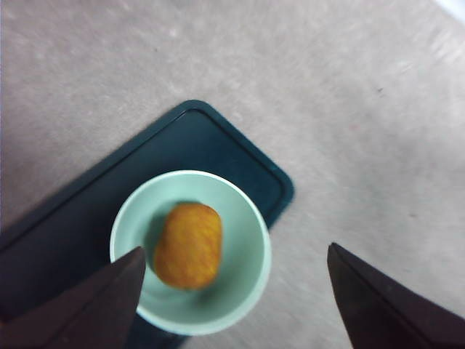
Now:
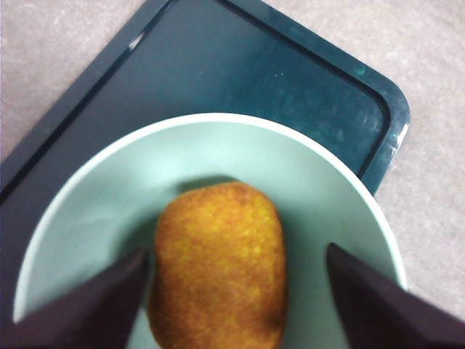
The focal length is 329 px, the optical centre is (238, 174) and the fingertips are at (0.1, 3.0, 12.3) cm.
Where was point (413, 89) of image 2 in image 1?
[300, 182]
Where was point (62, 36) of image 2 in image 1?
[122, 117]
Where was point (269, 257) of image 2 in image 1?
[215, 236]
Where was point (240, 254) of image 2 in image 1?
[203, 231]
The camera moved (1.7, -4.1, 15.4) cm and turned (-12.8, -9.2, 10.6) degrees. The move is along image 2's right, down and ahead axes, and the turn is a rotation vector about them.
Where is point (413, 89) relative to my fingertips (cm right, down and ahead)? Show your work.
Match in image 1: (300, 182)
Lens distortion: small
Corrected for the turn = (300, 182) rotated by (12.8, 9.2, -10.6) degrees = (352, 89)
Parallax in x = 352 - 413 = -61 px
Pixels from centre = 352 - 238 = 114 px
Depth = (focal length * move right - pixels from centre * move ahead) / parallax = (329 * 1.7 - 114 * 15.4) / (-61) = (559.3 - 1755.6) / (-61) = -1196.3 / (-61) = 19.6 cm
Right of the camera = (x - centre x) * depth / focal length = (413 - 238) * 19.6 / 329 = 10.4 cm
Down from the camera = (y - centre y) * depth / focal length = (89 - 174) * 19.6 / 329 = -5.1 cm
From the fingertips = (right, down, depth) - fingertips = (10.4, -5.1, 19.6) - (0.1, 3.0, 12.3) = (10.3, -8.1, 7.3) cm
If I closed now, would that point be between the fingertips? no
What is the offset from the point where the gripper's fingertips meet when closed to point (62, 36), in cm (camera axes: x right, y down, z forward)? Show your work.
Match in image 1: (122, 117)
Lens distortion: small
Corrected for the turn = (122, 117) rotated by (12.8, 9.2, -10.6) degrees = (158, 60)
Parallax in x = 158 - 62 = 96 px
Pixels from centre = 158 - 238 = -80 px
Depth = (focal length * move right - pixels from centre * move ahead) / parallax = (329 * 1.7 - (-80) * 15.4) / 96 = (559.3 - (-1232)) / 96 = 1791.3 / 96 = 18.7 cm
Right of the camera ~ -9.9 cm
Down from the camera ~ -7.8 cm
From the fingertips = (right, down, depth) - fingertips = (-9.9, -7.8, 18.7) - (0.1, 3.0, 12.3) = (-10.0, -10.8, 6.4) cm
If I closed now, would that point be between the fingertips? no
